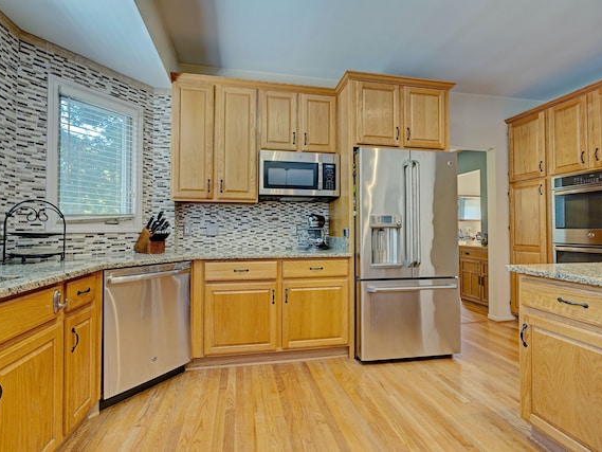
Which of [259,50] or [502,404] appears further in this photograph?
[259,50]

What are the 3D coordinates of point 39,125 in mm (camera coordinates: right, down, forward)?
(-1719, -660, 2056)

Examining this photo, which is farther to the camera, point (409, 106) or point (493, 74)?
point (493, 74)

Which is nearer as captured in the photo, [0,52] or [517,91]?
[0,52]

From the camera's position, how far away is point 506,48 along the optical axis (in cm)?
281

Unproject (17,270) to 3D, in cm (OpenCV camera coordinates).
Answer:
(-135, 21, 148)

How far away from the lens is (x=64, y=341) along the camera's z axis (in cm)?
145

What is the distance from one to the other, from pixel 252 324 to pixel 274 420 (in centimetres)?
80

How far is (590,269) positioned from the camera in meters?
1.54

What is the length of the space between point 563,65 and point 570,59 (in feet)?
0.31

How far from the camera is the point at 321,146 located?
2.93 m

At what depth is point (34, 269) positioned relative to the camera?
1.53m

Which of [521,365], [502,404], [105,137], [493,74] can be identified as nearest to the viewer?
[521,365]

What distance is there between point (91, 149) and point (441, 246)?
9.39 ft

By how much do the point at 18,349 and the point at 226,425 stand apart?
1077 mm

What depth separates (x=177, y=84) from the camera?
268cm

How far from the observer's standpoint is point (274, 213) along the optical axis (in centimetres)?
318

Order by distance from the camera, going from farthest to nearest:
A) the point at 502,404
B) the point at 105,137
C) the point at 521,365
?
the point at 105,137, the point at 502,404, the point at 521,365

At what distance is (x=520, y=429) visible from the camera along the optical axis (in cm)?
174

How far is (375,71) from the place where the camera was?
10.7 ft

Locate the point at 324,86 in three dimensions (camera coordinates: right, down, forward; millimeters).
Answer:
(239, -1454, 3338)

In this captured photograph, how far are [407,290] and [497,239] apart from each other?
183cm

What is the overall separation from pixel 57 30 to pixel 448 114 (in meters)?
2.98
